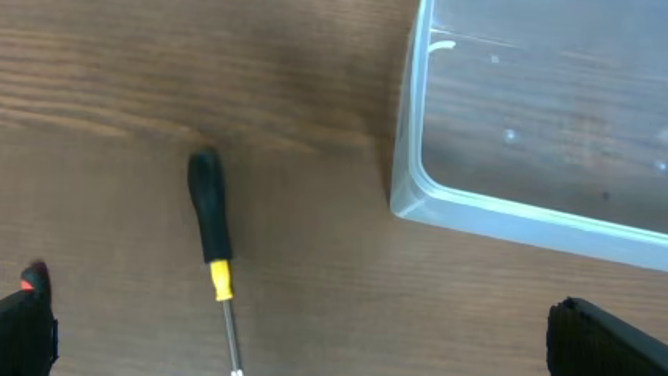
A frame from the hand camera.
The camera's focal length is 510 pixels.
**Question:** If the left and right halves of the photo were swapped, would the screwdriver at pixel (203, 161) end up in the right half?
**Answer:** Yes.

**Question:** Turning the picture 90 degrees anticlockwise into portrait, which half would hold the screwdriver at pixel (203, 161), the bottom or top?
**Answer:** Bottom.

